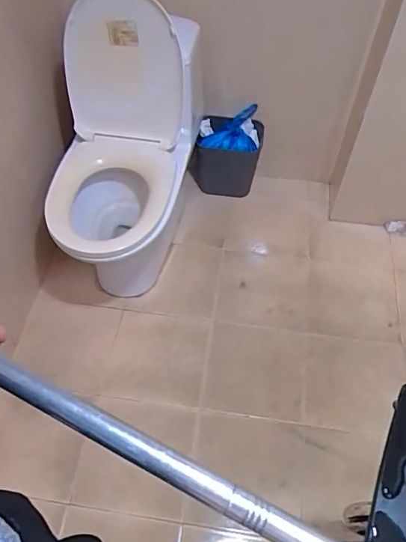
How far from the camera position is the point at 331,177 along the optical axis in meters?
2.220

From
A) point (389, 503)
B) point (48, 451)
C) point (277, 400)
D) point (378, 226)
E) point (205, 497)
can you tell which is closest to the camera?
point (205, 497)

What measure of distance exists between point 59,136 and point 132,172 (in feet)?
0.817

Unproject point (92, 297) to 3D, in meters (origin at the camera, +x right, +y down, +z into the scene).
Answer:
(-0.375, 0.090, 1.638)

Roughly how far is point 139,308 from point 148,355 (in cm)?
17.1

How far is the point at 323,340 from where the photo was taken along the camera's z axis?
156.4cm

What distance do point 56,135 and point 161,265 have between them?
55.6cm

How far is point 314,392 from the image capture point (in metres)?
1.455

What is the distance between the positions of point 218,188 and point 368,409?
3.354ft

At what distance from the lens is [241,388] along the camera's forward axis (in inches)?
57.87

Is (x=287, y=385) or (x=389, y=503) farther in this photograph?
(x=287, y=385)

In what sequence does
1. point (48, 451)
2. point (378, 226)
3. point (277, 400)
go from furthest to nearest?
point (378, 226) → point (277, 400) → point (48, 451)

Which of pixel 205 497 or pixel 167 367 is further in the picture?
pixel 167 367

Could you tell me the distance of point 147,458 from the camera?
15.11 inches

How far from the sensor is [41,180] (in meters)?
1.530

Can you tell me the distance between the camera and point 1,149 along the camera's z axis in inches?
56.98

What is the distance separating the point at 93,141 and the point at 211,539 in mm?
1173

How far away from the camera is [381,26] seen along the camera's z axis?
1687 millimetres

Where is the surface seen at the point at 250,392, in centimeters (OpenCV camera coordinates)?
(14.2, 36.6, 146.0)

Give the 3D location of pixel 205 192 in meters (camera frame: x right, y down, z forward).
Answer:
(0.009, -0.325, 2.026)

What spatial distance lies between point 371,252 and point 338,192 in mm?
281

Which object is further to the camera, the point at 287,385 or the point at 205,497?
the point at 287,385

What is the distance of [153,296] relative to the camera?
1656 mm
